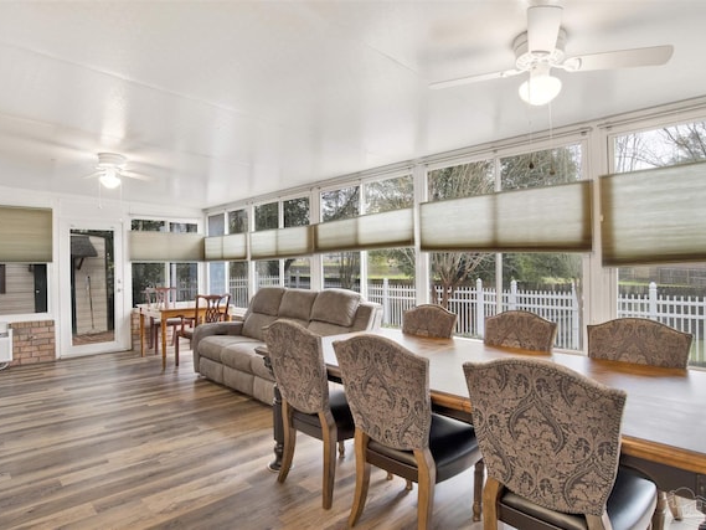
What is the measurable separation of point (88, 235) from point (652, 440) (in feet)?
24.0

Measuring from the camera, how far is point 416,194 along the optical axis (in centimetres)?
450

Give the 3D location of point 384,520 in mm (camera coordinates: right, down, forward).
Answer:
(164, 1368, 2224)

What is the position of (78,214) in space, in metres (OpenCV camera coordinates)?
(-4.25, -0.79, 6.27)

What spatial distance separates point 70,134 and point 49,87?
38.8 inches

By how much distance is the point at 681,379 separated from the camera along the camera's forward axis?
1929mm

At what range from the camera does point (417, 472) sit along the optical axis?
1.88m

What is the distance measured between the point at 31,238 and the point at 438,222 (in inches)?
223

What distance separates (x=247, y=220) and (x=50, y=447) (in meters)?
4.50

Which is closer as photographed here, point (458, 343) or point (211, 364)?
point (458, 343)

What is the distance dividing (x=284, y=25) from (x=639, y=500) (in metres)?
2.44

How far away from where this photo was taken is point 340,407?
2497 millimetres

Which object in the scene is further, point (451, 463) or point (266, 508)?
point (266, 508)

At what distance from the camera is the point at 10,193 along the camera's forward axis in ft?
18.4

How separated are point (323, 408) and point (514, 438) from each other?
1.13 meters

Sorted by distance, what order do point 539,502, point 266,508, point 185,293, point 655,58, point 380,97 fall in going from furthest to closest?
point 185,293, point 380,97, point 266,508, point 655,58, point 539,502

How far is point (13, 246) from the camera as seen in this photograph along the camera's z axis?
5591 millimetres

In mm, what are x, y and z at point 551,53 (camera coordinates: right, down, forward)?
(887, -944, 1886)

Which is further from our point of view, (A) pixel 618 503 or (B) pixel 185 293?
(B) pixel 185 293

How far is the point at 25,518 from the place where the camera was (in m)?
2.18

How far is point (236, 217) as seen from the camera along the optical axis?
7.30 metres

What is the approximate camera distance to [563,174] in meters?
3.55

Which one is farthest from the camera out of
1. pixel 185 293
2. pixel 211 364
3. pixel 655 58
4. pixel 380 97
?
pixel 185 293
